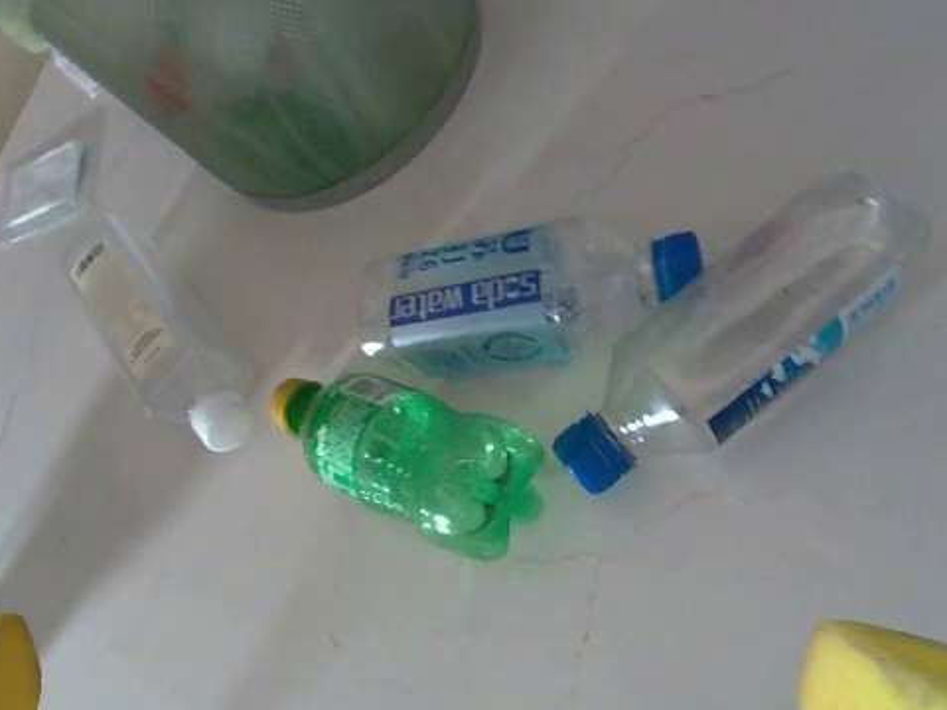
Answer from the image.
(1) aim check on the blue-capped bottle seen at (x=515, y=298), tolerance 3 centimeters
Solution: no
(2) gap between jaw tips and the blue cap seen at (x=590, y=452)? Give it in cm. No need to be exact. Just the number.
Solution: 24
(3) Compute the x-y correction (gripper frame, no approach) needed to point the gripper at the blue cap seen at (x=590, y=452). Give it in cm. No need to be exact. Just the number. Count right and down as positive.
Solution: (7, 10)
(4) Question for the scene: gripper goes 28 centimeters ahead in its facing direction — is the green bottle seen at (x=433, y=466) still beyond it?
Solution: no
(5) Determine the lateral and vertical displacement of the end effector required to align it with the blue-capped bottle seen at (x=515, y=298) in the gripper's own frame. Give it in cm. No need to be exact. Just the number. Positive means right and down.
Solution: (4, 5)
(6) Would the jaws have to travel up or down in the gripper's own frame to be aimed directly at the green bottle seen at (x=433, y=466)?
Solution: down
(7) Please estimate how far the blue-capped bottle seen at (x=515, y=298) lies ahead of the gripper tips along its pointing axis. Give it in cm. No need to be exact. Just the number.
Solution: 26
